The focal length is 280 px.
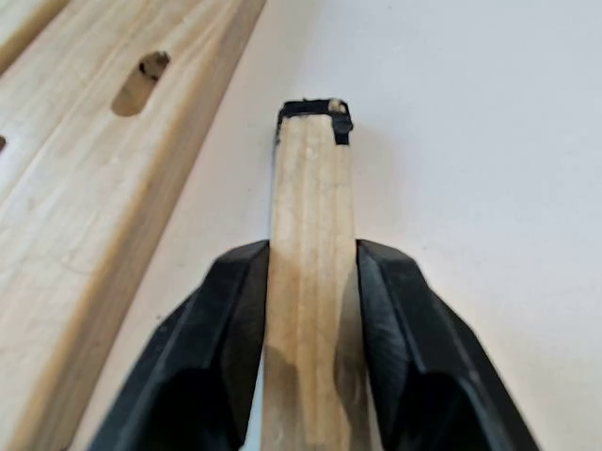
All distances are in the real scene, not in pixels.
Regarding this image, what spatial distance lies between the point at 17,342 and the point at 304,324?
76 mm

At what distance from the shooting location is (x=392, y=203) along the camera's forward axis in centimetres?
10.7

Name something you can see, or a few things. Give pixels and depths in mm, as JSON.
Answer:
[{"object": "thin wooden stick", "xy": [309, 215], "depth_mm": 96}]

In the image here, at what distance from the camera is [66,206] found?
3.55 inches

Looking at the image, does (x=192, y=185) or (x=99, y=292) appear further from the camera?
(x=192, y=185)

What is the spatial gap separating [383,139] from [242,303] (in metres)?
0.090

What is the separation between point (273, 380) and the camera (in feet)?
0.247

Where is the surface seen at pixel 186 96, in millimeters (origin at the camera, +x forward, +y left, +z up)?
(109, 45, 55)

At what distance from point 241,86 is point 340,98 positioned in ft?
0.152

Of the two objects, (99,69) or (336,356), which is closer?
(336,356)

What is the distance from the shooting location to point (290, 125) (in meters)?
0.111

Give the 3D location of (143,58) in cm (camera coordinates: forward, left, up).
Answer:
(11.9, 6.7, 7.5)

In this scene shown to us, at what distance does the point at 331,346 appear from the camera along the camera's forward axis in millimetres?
78

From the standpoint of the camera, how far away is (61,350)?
0.242 ft

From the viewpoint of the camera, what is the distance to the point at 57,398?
0.073 metres

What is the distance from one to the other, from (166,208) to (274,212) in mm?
40

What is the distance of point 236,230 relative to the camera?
0.105 m
